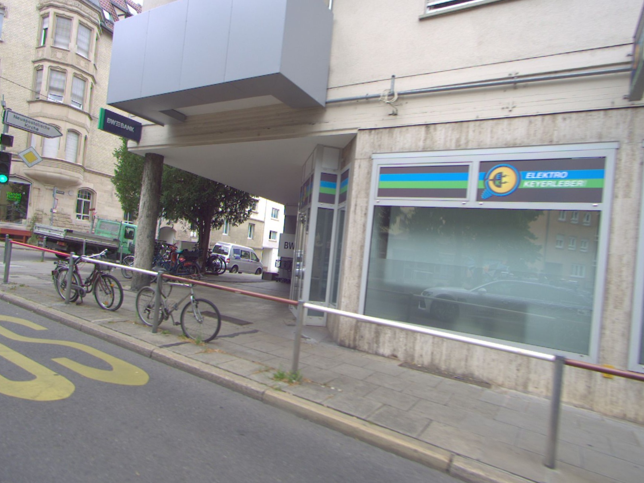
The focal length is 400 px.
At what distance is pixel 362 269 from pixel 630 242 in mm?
3501

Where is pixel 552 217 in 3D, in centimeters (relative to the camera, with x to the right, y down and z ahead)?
(324, -33, 560)

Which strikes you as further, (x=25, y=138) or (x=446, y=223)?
(x=25, y=138)

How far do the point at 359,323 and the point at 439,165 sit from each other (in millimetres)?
2653

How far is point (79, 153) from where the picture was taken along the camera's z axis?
26526 millimetres

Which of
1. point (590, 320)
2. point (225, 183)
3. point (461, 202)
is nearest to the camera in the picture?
point (590, 320)

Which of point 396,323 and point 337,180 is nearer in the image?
point 396,323

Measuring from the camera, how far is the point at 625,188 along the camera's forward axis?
4820mm

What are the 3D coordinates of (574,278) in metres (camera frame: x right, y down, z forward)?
(3.44, 0.48, 5.40)

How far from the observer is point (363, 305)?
6406mm

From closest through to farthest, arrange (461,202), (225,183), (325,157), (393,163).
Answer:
(461,202)
(393,163)
(325,157)
(225,183)

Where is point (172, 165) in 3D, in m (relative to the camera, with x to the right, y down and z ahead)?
(-4.15, -2.02, 11.07)

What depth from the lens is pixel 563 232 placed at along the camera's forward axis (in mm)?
5534

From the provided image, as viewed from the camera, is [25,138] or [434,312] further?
[25,138]

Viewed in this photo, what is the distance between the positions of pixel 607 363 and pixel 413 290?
101 inches

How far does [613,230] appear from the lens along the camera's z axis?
15.8 ft

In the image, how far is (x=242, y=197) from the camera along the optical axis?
16319 mm

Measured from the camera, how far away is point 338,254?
7622 mm

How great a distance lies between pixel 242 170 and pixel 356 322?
612cm

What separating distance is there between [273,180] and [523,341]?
27.0 feet

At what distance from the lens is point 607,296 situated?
4797 millimetres

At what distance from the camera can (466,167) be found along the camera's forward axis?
5776 mm

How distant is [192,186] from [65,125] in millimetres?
17298
